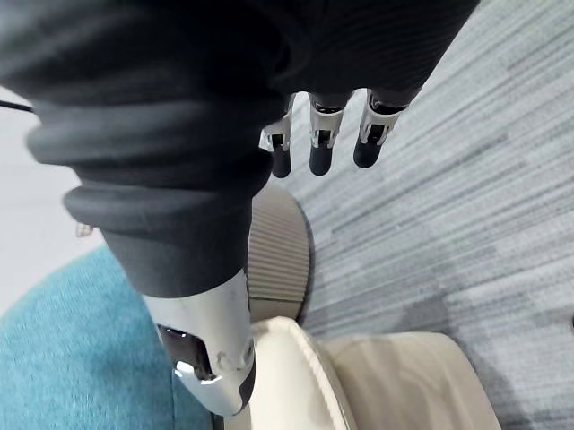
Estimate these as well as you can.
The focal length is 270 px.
Question: What's the straight distance from the surface at (465, 320) over to the surface at (401, 330)? Give it in cm. Format: JSON
Answer: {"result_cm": 11.6}

Question: How far off is the surface at (117, 54) from whoever took this picture? Give it in cm. Format: JSON
Answer: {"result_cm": 3.7}

Question: Please determine whether the surface at (317, 129) is closer to the camera than the surface at (465, 320). Format: JSON
Answer: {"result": true}

Question: Which one is more distant from the lens: the surface at (401, 330) or the surface at (533, 296)? Format: JSON
Answer: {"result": "surface at (401, 330)"}

Question: what's the real distance the surface at (317, 129) to the surface at (117, 54)
Give it in cm. Format: JSON
Answer: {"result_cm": 13.1}

Question: What distance is the surface at (530, 113) from the camera at? Give it in cm. Format: JSON
Answer: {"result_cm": 48.8}

Question: Give me the range from the camera to the surface at (405, 227). Give it in cm. Format: JSON
Answer: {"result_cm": 59.2}

